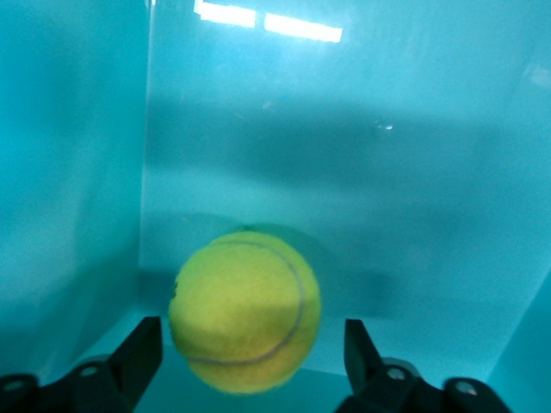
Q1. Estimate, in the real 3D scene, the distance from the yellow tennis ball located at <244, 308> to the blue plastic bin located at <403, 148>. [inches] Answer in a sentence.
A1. It's about 4.1 inches.

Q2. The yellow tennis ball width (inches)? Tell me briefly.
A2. The yellow tennis ball: about 2.6 inches.

